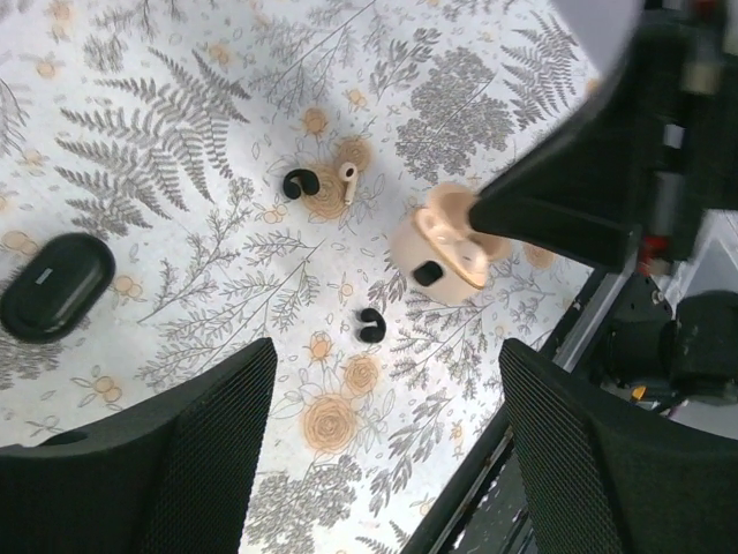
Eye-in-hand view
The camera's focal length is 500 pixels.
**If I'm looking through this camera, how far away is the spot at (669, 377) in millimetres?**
408

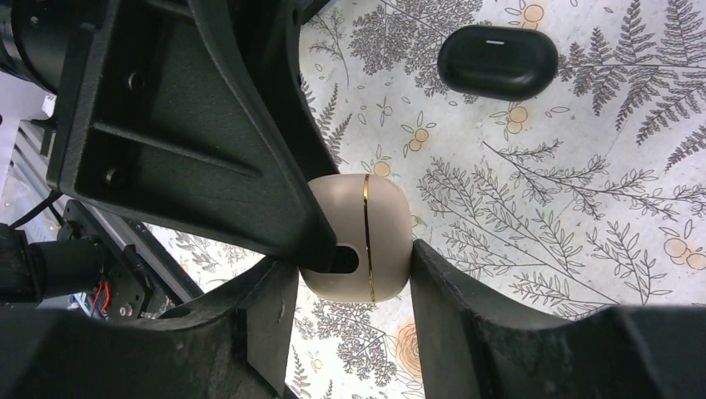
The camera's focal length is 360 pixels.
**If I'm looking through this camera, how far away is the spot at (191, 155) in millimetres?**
108

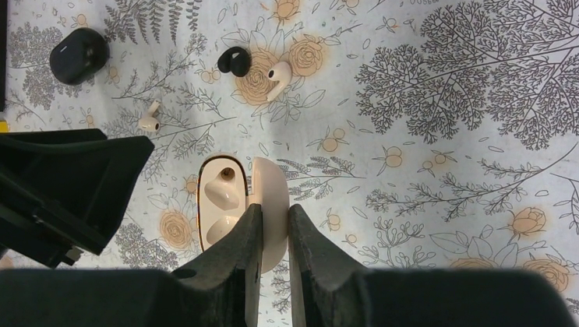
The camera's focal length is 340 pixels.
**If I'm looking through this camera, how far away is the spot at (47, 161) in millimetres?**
170

